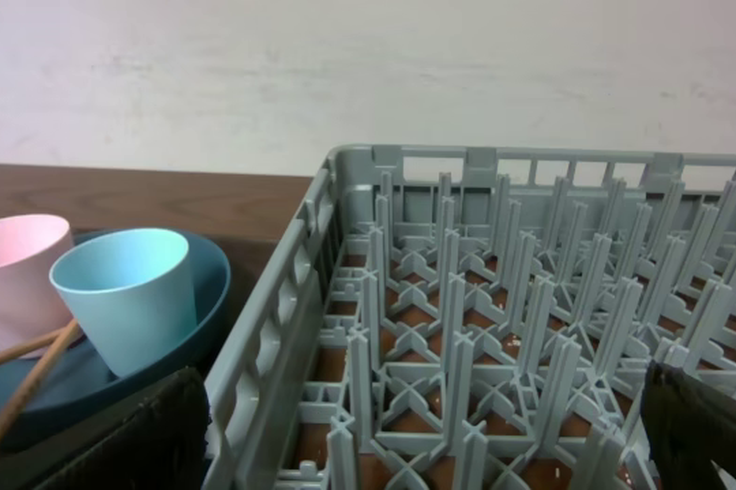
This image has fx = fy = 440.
Are both of these false from the camera's view: 'the pink cup is right of the gripper' and 'the gripper is left of the pink cup'? yes
If you had to nudge the pink cup into the gripper's reach, which direction, right or left, in the camera frame would you nudge it? right
